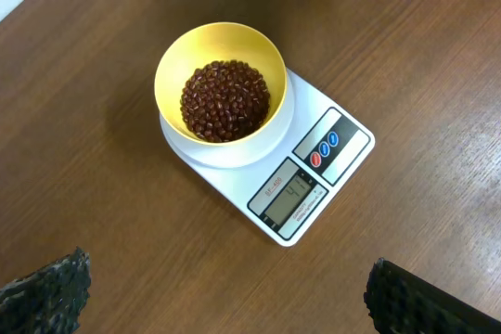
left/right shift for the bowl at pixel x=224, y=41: 0.9cm to the left
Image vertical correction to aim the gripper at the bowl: up
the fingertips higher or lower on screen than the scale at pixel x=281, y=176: lower
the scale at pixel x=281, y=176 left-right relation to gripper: right
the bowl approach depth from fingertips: 25.1cm
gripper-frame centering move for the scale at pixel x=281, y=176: 5.0cm to the right, 7.2cm down
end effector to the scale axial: 20.4cm
